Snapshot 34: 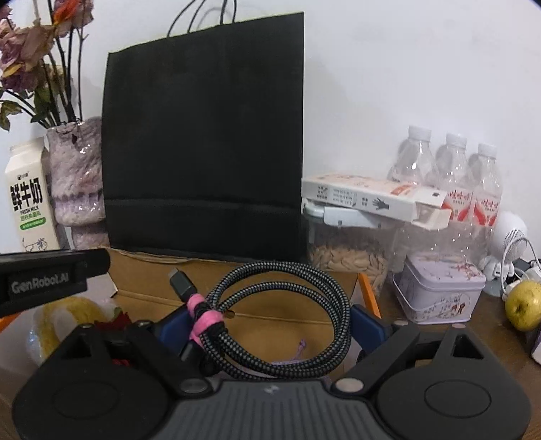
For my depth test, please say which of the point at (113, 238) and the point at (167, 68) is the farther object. Farther: the point at (113, 238)
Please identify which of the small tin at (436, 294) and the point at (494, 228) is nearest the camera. It looks like the small tin at (436, 294) is nearer.
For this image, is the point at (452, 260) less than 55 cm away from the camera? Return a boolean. true
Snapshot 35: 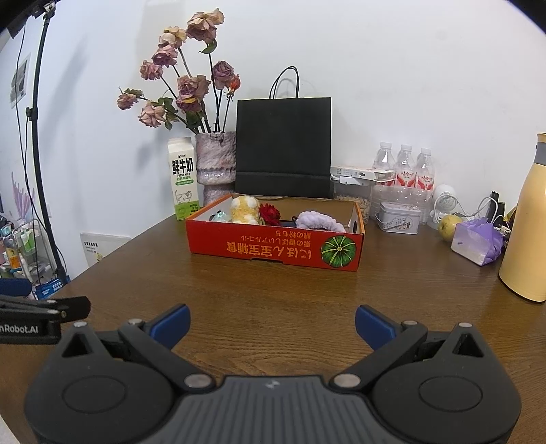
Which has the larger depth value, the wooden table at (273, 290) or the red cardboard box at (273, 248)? The red cardboard box lies farther out.
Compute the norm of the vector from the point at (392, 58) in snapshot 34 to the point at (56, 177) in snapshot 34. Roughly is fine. 49 cm
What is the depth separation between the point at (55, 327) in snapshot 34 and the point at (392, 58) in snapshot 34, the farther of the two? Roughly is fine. 17 cm behind.
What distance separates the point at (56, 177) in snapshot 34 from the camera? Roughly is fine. Depth: 27 cm.
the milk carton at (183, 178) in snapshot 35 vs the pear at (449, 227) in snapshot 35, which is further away The more distant is the milk carton.
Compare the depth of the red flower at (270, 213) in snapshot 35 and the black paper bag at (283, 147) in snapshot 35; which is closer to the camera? The red flower is in front.
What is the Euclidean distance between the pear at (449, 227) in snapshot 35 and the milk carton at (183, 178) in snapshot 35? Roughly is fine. Close to 70 cm.
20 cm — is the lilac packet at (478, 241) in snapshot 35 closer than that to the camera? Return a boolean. false
